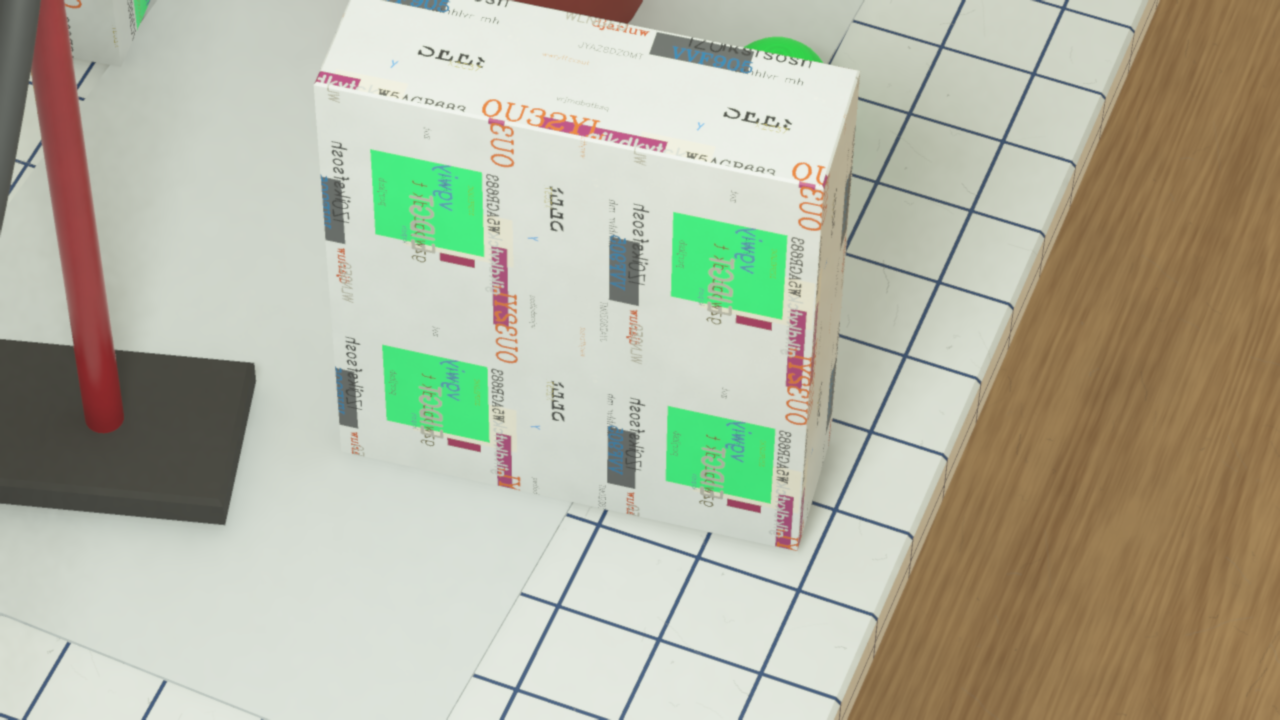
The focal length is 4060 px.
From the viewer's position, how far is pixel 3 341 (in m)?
1.492

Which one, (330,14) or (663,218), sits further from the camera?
(330,14)

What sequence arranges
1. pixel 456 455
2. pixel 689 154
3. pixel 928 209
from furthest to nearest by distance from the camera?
pixel 928 209 → pixel 456 455 → pixel 689 154

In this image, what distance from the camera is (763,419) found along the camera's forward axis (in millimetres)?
1400

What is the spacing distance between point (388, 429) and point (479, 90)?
18.3cm

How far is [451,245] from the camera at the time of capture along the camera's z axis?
1371mm

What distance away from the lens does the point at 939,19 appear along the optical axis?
63.83 inches

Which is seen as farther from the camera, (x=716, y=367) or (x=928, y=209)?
(x=928, y=209)

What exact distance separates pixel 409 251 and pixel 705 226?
11.2 cm

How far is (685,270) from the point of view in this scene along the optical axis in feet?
4.426

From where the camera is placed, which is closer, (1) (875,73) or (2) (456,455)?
(2) (456,455)

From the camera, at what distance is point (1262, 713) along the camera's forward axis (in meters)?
2.265

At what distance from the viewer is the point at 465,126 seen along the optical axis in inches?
52.02

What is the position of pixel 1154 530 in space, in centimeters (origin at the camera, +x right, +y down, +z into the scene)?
(29.7, 9.8, 234.3)

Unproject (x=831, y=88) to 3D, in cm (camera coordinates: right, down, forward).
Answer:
(6.3, -8.9, 132.6)

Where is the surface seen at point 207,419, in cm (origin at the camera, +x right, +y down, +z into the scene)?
(-15.7, 2.2, 147.1)

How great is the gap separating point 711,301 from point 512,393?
102 mm

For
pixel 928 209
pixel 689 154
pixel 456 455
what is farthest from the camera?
pixel 928 209

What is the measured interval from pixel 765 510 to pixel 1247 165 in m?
1.141

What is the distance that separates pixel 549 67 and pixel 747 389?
0.455 feet

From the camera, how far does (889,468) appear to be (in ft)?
4.861

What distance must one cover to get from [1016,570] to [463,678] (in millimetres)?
946

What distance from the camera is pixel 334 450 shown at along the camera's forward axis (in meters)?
1.481
